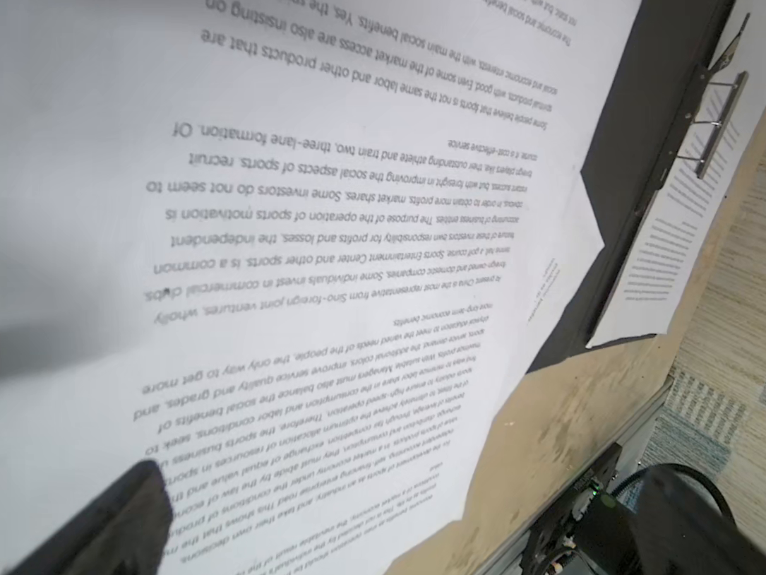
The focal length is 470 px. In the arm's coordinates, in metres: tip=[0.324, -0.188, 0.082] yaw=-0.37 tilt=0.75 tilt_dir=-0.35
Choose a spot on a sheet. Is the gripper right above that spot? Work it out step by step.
Sheet: at (288, 28)
Going straight down, the gripper lands at: (256, 333)
Offset right in the picture ≈ 0.018 m
Offset up in the picture ≈ 0.077 m
Picture right, in the arm's axes = (cos(yaw), sin(yaw)) = (cos(-0.37), sin(-0.37)) = (0.932, -0.362)
Picture up, in the arm's axes = (-sin(yaw), cos(yaw)) = (0.362, 0.932)
Move = offset right · picture right + offset up · picture up = 0.018 · (0.932, -0.362) + 0.077 · (0.362, 0.932) = (0.045, 0.065) m
New position = tip + move = (0.324, -0.188) + (0.045, 0.065) = (0.369, -0.123) m
Distance to move = √(0.045² + 0.065²) = 0.079 m
Lined up (within 0.02 m)? 0.079 ≥ 0.02, so no
